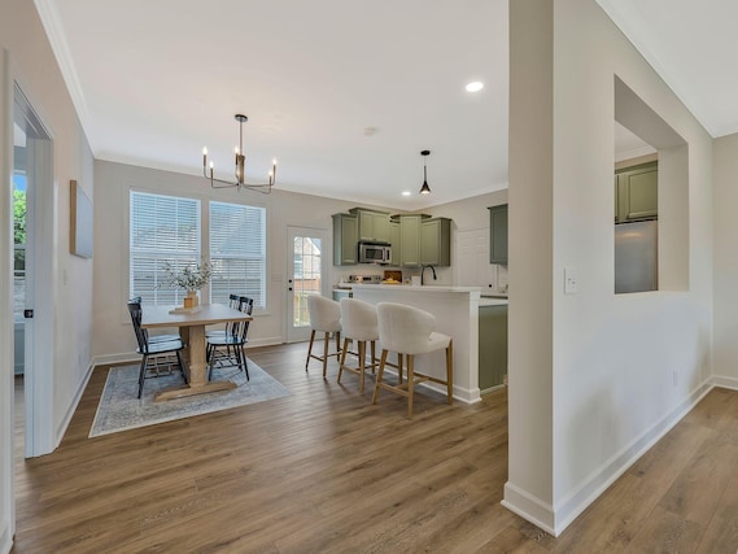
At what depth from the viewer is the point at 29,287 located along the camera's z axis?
2095 mm

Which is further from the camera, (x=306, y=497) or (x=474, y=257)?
(x=474, y=257)

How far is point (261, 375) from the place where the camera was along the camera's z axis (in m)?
3.87

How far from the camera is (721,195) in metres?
3.48

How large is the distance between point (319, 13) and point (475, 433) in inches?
115

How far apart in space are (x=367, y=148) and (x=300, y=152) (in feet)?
2.79

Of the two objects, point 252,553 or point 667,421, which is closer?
point 252,553

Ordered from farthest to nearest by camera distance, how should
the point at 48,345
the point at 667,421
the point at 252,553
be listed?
the point at 667,421, the point at 48,345, the point at 252,553

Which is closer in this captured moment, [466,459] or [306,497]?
[306,497]

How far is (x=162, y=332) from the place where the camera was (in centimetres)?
467

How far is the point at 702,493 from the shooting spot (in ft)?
6.02

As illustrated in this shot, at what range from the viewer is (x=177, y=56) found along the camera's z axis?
2.39 meters

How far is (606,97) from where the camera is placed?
1.86 m

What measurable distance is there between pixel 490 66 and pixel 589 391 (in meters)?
2.25

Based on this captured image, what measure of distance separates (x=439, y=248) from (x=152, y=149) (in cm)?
471

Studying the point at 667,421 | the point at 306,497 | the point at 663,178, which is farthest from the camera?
the point at 663,178

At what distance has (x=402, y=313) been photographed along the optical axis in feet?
9.05

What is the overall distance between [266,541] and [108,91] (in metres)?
3.51

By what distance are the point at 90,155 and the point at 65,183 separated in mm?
1763

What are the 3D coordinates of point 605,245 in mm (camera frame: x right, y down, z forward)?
(1267, -168, 1860)

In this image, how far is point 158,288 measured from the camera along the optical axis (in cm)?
478

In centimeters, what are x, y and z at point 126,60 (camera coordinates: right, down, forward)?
(-175, -156, 245)

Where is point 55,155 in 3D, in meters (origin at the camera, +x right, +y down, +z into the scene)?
(-2.07, -0.81, 2.24)
